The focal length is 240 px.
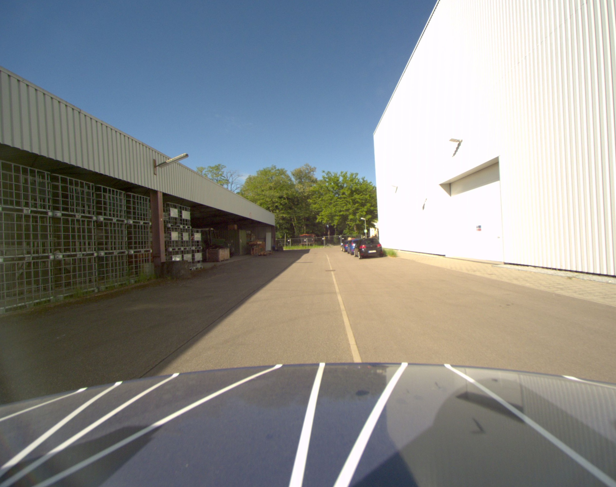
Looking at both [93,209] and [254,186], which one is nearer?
[93,209]

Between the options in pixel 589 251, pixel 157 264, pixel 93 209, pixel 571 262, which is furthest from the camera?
pixel 157 264

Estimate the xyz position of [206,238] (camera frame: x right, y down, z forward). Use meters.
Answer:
(-9.29, -0.48, 23.22)

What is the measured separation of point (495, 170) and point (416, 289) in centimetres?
746

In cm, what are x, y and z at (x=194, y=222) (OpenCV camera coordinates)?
(-1547, -291, 3467)

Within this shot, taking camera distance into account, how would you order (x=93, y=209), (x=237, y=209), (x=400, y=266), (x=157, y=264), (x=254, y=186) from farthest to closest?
(x=254, y=186)
(x=237, y=209)
(x=400, y=266)
(x=157, y=264)
(x=93, y=209)

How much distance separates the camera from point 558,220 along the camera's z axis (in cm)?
686

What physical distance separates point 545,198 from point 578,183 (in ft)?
3.40

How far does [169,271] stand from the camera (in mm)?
10789

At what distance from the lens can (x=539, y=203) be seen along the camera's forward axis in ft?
24.5

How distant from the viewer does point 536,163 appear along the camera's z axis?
295 inches

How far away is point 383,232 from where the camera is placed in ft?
93.3

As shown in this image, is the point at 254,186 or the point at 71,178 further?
the point at 254,186

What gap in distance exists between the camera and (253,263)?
735 inches

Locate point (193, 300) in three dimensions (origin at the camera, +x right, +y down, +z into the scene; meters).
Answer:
(-3.28, 1.66, 7.31)

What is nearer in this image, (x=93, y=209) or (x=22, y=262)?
(x=22, y=262)

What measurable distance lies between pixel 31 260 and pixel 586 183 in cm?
1525

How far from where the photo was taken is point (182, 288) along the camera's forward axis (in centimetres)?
929

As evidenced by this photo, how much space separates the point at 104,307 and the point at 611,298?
1219 cm

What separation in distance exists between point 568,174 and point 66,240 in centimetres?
1427

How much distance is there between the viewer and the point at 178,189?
1274 centimetres

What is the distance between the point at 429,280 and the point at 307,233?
5195 centimetres

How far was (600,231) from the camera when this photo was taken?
5.75 m
